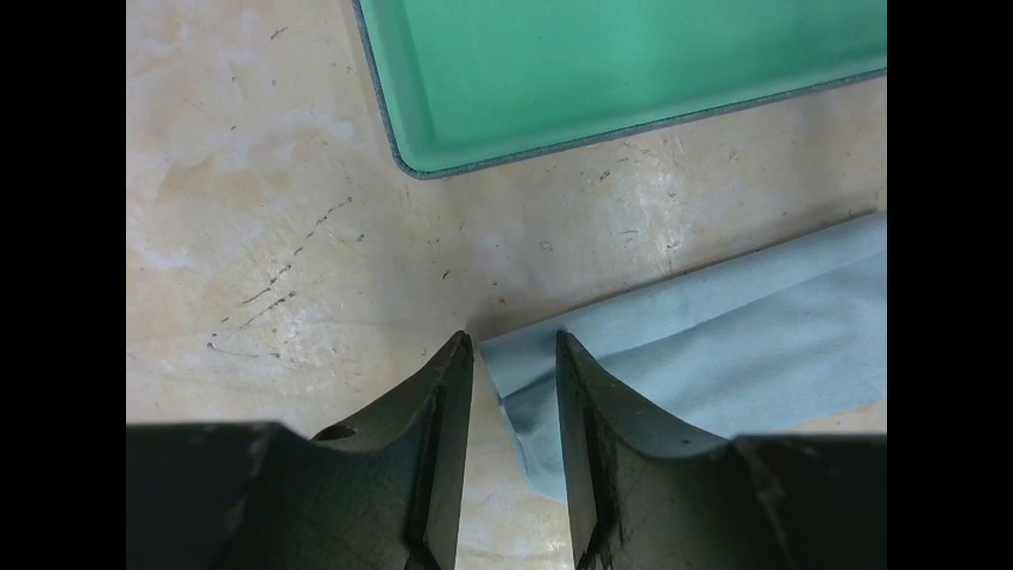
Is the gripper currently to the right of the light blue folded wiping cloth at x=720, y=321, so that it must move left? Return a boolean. False
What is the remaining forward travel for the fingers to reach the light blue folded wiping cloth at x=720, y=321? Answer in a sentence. Along the gripper's pointing direction, the light blue folded wiping cloth at x=720, y=321 lies ahead of the fingertips by 0.01 m.
